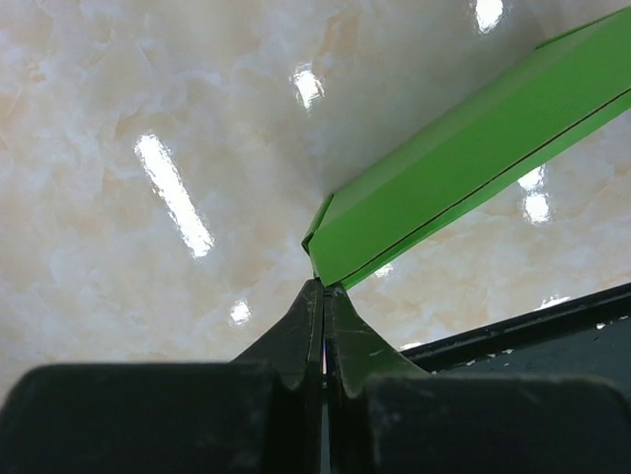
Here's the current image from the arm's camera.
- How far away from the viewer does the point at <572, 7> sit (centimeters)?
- 19.0 centimeters
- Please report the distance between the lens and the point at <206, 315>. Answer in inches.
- 10.2 inches
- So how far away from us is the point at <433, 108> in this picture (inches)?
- 8.2 inches
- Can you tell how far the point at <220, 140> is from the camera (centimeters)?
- 22.1 centimeters
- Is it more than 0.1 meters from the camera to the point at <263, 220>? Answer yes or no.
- Yes
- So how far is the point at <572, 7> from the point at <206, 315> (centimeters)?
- 24.7 centimeters
